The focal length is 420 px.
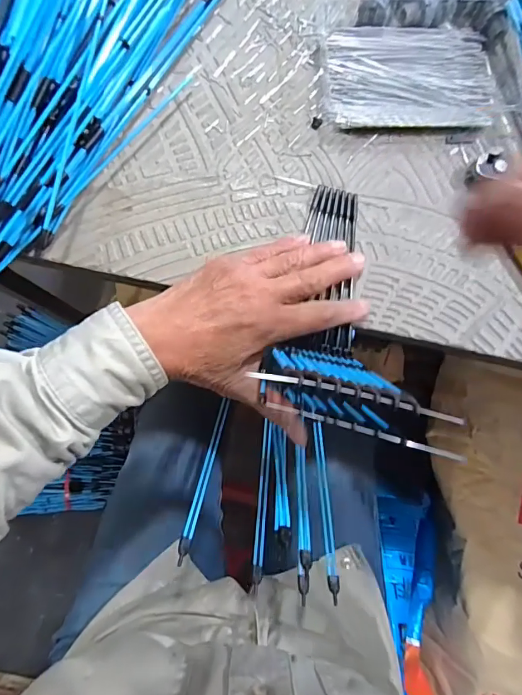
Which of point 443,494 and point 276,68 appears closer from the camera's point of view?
point 276,68

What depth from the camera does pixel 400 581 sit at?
0.70 metres

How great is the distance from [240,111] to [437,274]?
0.631 ft

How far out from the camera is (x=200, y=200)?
1.015 ft

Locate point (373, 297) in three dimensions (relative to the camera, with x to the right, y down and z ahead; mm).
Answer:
(80, -36, 309)

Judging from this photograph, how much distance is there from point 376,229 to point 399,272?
0.04m

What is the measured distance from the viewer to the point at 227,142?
0.32 metres

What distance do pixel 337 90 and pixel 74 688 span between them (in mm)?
414

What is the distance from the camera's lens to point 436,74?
33.3 centimetres

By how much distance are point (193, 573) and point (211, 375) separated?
289 millimetres

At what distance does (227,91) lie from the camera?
1.060 feet

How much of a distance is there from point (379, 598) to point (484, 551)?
469 mm

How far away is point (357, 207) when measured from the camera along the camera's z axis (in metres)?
0.32

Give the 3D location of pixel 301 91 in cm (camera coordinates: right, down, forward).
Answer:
(3.1, -19.8, 32.9)

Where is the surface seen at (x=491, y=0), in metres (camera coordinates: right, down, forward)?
(0.175, -0.264, 0.331)

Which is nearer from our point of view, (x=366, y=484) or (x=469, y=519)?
(x=366, y=484)

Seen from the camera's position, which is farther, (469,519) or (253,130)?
(469,519)

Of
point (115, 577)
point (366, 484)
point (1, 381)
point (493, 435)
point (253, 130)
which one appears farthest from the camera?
point (493, 435)

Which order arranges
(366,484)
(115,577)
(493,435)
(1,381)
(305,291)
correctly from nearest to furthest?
(1,381) → (305,291) → (115,577) → (366,484) → (493,435)

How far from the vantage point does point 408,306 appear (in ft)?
1.02

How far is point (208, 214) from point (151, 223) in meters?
0.04

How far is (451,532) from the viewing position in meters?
0.86

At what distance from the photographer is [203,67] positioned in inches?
12.75
